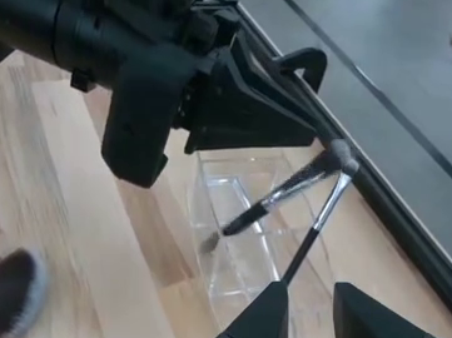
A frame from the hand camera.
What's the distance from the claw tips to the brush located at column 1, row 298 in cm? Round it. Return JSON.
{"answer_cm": 24}
